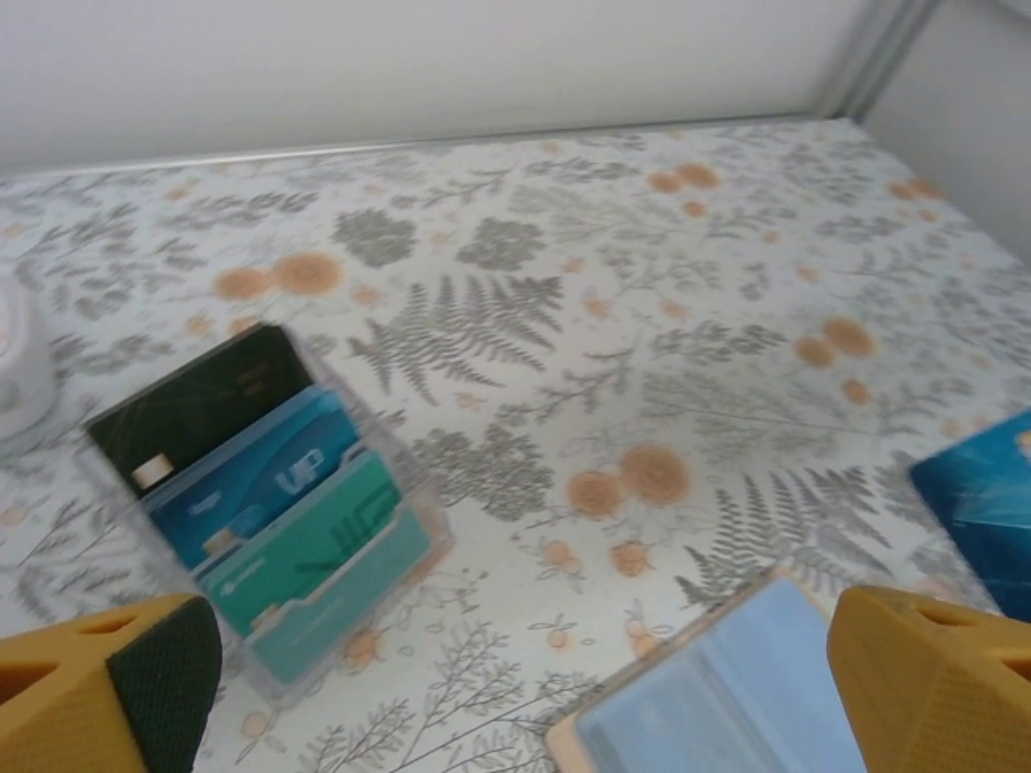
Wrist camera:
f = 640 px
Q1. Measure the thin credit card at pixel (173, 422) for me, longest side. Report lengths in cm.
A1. 8.5 cm

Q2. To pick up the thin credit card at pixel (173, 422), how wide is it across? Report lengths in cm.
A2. 3.5 cm

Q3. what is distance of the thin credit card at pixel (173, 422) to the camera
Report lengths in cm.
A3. 25.6 cm

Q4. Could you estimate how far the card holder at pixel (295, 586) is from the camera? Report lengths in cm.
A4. 25.6 cm

